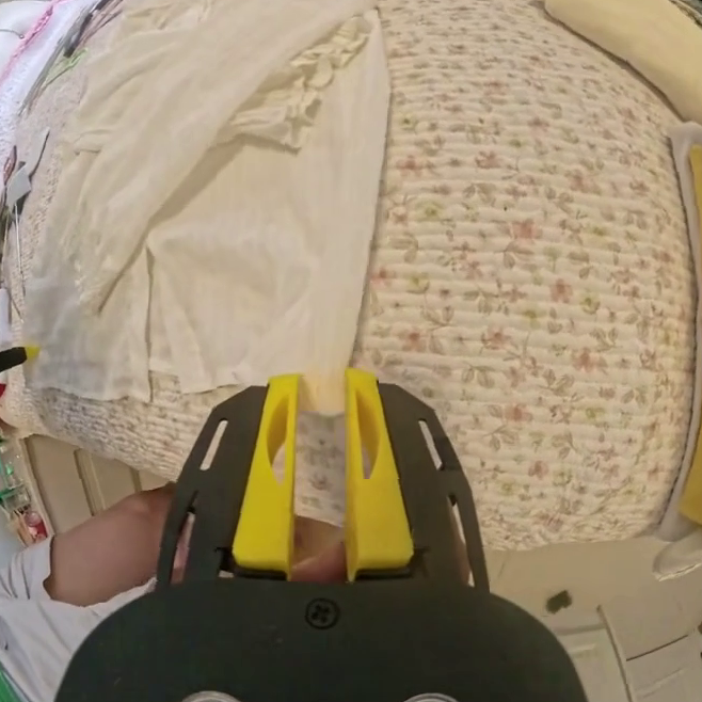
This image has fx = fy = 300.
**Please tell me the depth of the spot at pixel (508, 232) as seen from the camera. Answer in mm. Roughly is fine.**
186 mm

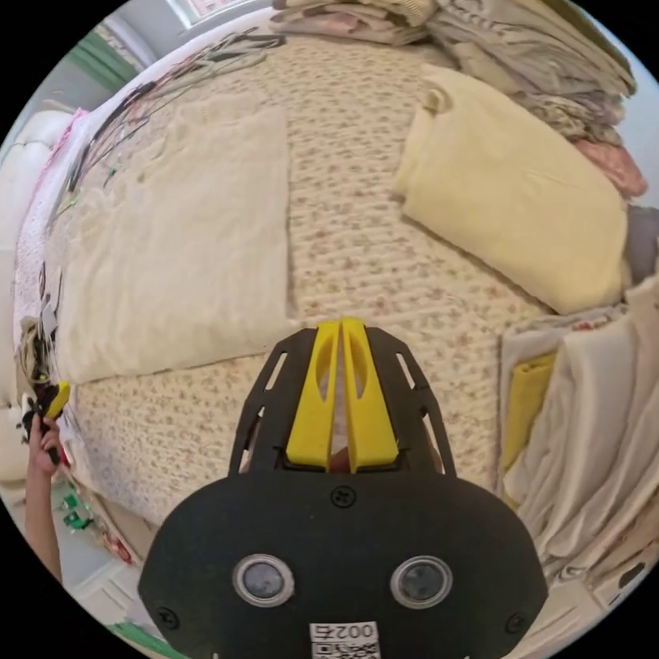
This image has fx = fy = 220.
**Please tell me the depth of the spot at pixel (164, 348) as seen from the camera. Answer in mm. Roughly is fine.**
257 mm

